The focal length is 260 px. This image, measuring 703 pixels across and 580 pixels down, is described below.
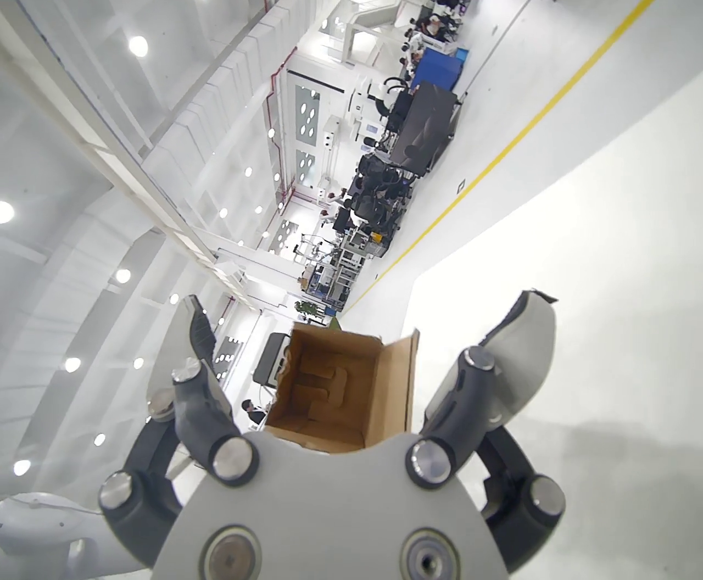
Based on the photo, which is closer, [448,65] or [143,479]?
[143,479]

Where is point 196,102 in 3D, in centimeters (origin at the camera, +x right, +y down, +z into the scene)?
(-210.0, -246.2, 358.5)

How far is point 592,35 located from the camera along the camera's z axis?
119.0cm

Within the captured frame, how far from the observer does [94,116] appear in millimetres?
2376

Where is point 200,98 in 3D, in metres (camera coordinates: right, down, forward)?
(-2.052, -2.524, 3.595)

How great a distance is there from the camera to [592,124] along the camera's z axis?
1039 millimetres

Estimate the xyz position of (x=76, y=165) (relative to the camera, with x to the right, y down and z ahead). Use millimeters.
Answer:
(-3238, -1332, 2927)

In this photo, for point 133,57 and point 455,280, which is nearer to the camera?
point 455,280

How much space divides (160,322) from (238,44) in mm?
4567

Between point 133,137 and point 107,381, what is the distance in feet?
11.12

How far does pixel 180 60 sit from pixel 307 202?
326.5 centimetres

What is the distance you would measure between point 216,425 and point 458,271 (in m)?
0.54

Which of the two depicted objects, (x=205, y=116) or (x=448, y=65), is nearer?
(x=448, y=65)

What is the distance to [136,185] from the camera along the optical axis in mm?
3143

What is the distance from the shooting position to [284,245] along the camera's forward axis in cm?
582.1

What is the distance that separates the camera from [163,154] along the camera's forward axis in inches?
134.16

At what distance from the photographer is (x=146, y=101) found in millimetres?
3259

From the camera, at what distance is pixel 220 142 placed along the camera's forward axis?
13.918 feet

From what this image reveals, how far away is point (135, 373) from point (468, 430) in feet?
17.79

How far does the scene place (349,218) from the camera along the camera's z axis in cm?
343.2

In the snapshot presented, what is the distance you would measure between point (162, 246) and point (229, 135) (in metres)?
2.12

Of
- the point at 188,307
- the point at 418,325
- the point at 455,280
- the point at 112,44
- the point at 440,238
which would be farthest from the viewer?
the point at 112,44

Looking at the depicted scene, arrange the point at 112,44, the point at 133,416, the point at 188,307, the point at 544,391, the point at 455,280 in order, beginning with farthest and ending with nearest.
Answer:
the point at 133,416 > the point at 112,44 > the point at 455,280 > the point at 544,391 > the point at 188,307
